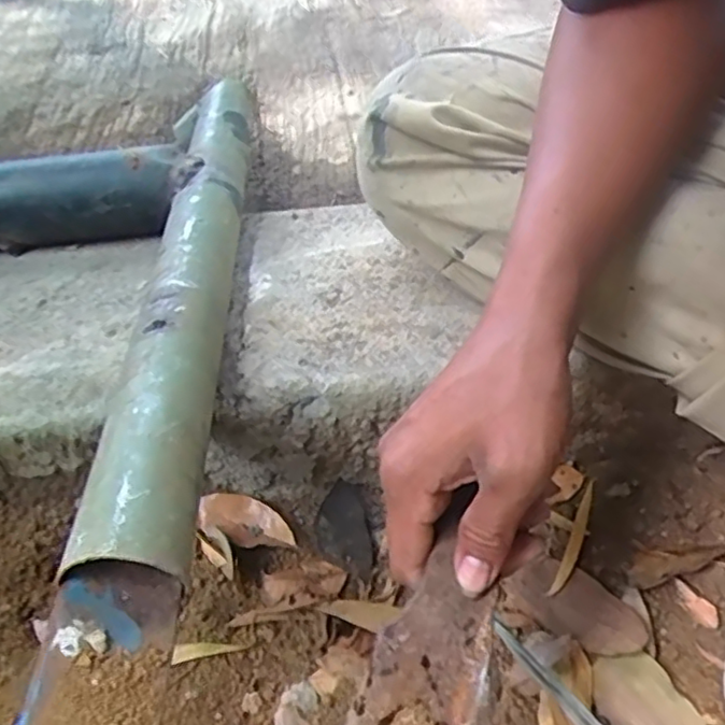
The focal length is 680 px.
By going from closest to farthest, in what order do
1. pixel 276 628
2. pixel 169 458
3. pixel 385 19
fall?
pixel 169 458
pixel 276 628
pixel 385 19

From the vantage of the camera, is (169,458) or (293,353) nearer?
(169,458)

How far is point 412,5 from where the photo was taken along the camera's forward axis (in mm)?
1191

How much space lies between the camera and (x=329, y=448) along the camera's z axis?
0.46 m

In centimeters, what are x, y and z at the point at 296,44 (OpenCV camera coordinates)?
(-10.7, -51.6, 110.9)

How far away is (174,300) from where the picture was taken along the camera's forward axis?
42.1 cm

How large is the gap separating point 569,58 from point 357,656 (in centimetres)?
36.4

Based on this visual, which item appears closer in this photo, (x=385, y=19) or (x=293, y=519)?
(x=293, y=519)

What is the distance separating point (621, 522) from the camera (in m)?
0.47

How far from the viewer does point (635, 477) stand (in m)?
0.48

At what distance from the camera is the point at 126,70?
41.67 inches

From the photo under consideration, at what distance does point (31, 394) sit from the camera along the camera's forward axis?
450 millimetres

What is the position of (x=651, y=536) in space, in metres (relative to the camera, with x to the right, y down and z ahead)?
(0.196, 0.118, 0.462)

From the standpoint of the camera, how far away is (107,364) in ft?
1.53

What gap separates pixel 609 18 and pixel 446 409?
8.53 inches

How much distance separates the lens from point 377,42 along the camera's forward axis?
3.549 feet

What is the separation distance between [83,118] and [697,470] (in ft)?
2.78

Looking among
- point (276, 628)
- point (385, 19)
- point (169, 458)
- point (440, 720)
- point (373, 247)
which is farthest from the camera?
point (385, 19)

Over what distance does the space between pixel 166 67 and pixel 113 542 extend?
0.96 m

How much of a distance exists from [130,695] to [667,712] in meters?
0.29

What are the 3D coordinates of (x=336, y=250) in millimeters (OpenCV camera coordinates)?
(-22, -92, 561)

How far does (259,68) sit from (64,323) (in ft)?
2.25
